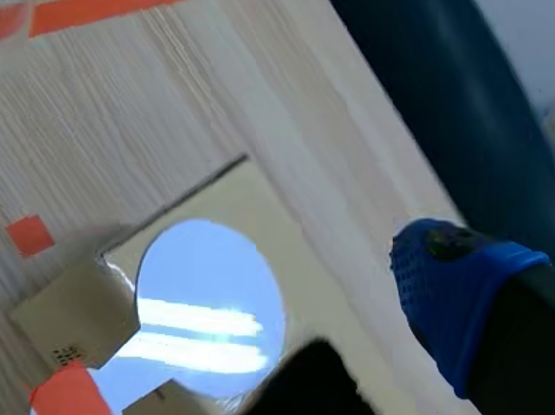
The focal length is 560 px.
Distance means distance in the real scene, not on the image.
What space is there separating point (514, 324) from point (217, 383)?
13.4cm

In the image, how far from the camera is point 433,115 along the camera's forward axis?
59.2cm

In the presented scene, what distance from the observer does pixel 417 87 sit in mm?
589

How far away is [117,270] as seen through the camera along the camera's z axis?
0.617 feet

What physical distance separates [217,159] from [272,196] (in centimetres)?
14.0

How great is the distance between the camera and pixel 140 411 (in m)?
0.23

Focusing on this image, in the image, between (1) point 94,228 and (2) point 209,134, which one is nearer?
(1) point 94,228

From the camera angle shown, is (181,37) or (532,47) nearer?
(181,37)

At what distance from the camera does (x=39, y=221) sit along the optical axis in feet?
0.94

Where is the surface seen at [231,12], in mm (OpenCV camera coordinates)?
(-38, -156, 448)

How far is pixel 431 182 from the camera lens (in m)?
0.55

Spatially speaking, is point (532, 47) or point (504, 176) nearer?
point (504, 176)

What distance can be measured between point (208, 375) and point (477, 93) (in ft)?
1.58

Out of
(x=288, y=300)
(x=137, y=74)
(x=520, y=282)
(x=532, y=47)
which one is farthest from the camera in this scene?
(x=532, y=47)

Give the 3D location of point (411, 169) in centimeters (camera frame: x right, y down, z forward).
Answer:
(12.2, -3.4, 53.0)

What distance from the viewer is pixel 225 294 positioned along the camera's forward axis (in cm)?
21.4

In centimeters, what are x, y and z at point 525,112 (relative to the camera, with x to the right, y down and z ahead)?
(25.1, -9.6, 59.6)

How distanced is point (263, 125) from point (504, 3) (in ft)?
4.47

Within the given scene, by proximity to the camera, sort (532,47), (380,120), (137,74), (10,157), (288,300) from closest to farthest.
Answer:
1. (288,300)
2. (10,157)
3. (137,74)
4. (380,120)
5. (532,47)

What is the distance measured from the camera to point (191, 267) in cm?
20.8

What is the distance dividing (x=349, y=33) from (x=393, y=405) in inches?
15.33

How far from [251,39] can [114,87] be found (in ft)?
0.47

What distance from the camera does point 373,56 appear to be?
1.930 feet
